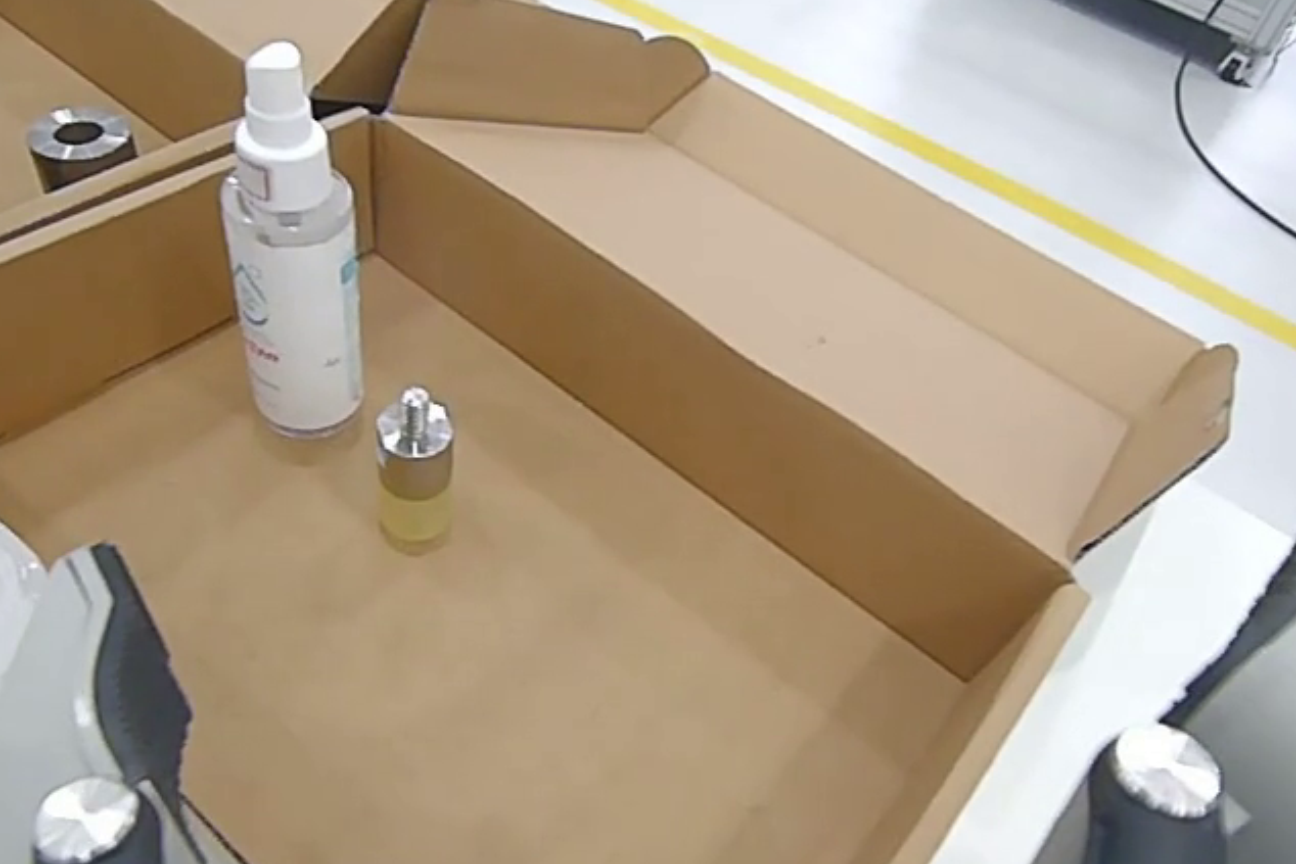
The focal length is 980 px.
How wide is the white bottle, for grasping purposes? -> 38 mm
